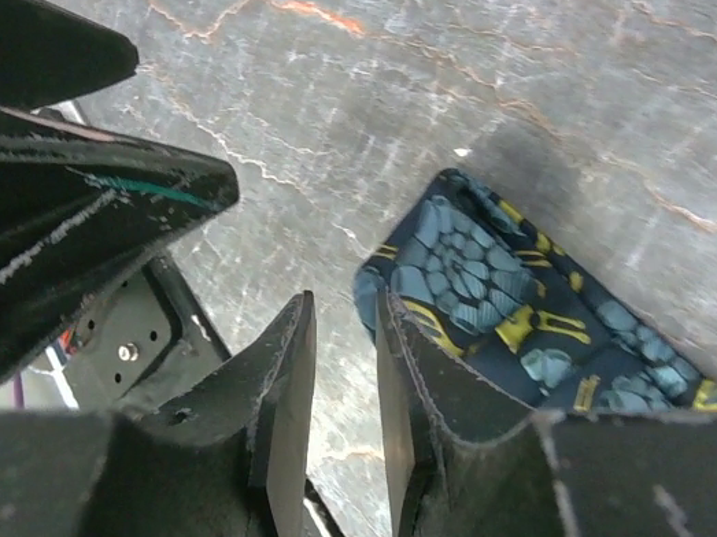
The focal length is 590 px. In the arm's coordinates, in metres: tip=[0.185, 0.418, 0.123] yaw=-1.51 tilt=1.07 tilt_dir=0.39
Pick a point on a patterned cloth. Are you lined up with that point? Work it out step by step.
Patterned cloth: pixel (509, 304)
Going straight down, the gripper lands at: (424, 303)
Gap right in the image ~ 0.024 m
Gap up in the image ~ 0.000 m
Image right, in the arm's axes = (cos(yaw), sin(yaw)) = (cos(-1.51), sin(-1.51)) = (0.061, -0.998)
Image up, in the arm's axes = (-sin(yaw), cos(yaw)) = (0.998, 0.061)
Move = gap right * image right + gap up * image up = 0.024 * (0.061, -0.998) + 0.000 * (0.998, 0.061) = (0.001, -0.024) m
Target = tip + move = (0.185, 0.418) + (0.001, -0.024) = (0.186, 0.394) m
Length of the move = sqrt(0.001**2 + (-0.024)**2) = 0.024 m
Lined up (within 0.02 m)? 0.024 >= 0.02, so no
